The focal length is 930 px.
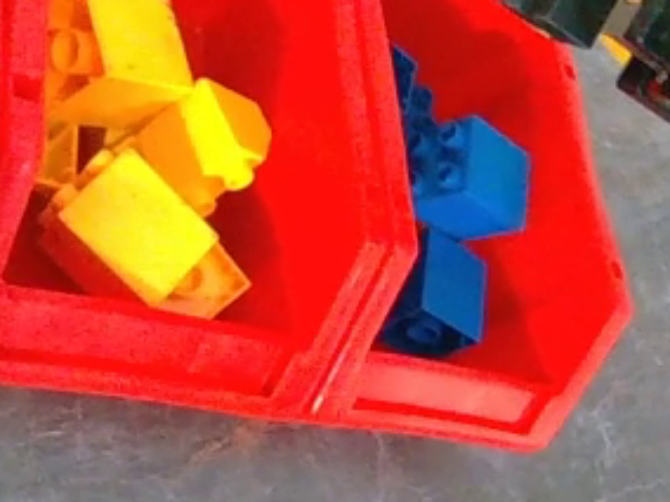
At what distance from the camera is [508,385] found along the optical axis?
34.7cm

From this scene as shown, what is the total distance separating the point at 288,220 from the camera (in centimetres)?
30.5

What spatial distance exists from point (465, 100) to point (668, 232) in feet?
0.706

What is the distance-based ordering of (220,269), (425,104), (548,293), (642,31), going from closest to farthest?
(642,31)
(220,269)
(548,293)
(425,104)

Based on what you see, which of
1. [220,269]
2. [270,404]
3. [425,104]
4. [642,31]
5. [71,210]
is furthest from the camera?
[425,104]

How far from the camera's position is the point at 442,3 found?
384mm

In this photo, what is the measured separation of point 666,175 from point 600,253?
0.267m

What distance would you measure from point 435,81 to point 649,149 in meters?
0.232

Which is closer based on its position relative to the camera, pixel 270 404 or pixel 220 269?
pixel 270 404

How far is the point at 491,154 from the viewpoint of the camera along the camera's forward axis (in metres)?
0.370

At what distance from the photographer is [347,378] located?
296 mm

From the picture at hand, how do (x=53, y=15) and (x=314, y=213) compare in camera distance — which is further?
(x=314, y=213)

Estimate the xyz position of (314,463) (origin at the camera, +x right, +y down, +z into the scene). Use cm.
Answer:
(-0.8, 7.7, 33.2)

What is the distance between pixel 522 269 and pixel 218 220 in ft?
0.418

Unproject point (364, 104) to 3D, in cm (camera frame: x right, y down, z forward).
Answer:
(0.8, -4.6, 29.9)

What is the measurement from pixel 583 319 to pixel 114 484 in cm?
18.5

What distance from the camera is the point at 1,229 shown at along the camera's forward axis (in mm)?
212

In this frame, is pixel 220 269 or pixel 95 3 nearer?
pixel 95 3

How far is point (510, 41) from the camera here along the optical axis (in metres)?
0.402

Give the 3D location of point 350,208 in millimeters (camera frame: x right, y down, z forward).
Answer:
(4, -12, 283)

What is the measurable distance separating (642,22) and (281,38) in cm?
13.2

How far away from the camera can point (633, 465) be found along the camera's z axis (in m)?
0.461

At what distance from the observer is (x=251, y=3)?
1.141ft
